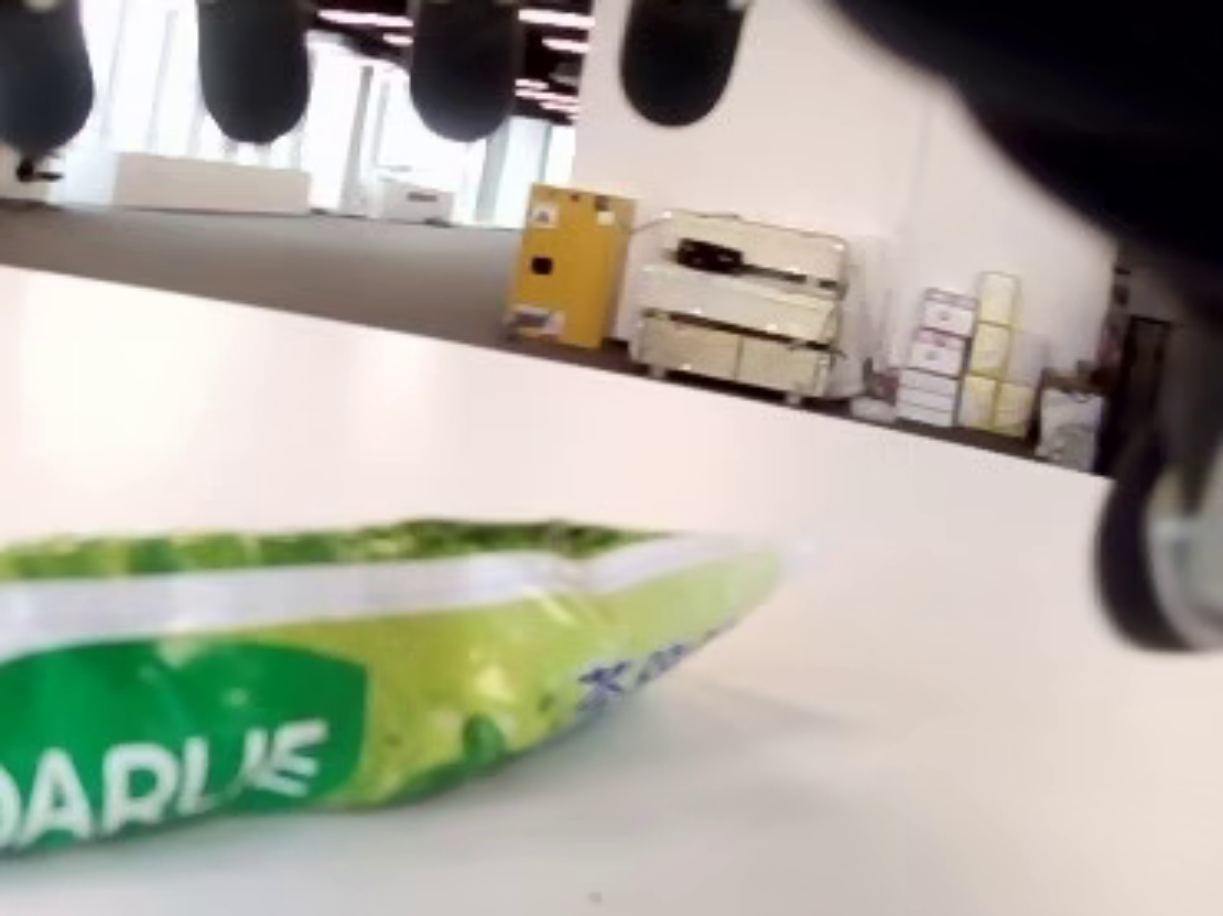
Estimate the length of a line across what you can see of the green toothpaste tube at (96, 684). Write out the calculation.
True size: about 2.7 cm
Opposite edges: (86, 541), (108, 838)
Size in the image = sqrt((108 - 86)^2 + (838 - 541)^2) = 298 px
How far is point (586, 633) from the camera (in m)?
0.155
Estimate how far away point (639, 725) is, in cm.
18.6
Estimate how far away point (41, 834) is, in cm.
11.6
